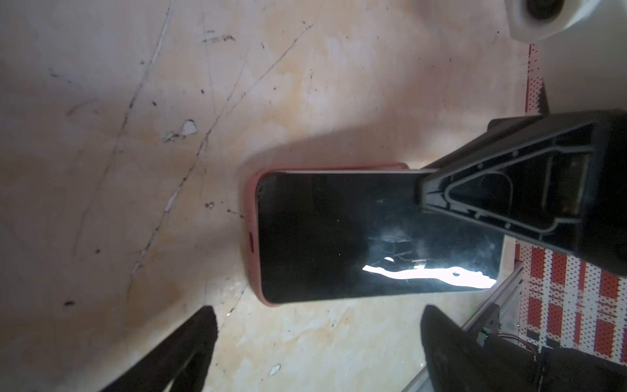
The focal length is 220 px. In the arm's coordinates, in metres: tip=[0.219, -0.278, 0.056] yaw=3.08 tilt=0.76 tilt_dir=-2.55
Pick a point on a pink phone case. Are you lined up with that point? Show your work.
Pink phone case: pixel (251, 193)
Going straight down, the gripper lands at: (277, 290)
Error right in the picture ≈ -0.012 m
Error up in the picture ≈ 0.050 m
Picture right, in the arm's axes = (cos(yaw), sin(yaw)) = (cos(3.08), sin(3.08)) = (-0.998, 0.062)
Picture up, in the arm's axes = (-sin(yaw), cos(yaw)) = (-0.062, -0.998)
Move = error right × picture right + error up × picture up = -0.012 × (-0.998, 0.062) + 0.050 × (-0.062, -0.998) = (0.009, -0.051) m
New position = tip + move = (0.219, -0.278) + (0.009, -0.051) = (0.228, -0.329) m
Distance to move = √(0.009² + (-0.051)²) = 0.052 m
Lined up (within 0.02 m)? 0.052 ≥ 0.02, so no
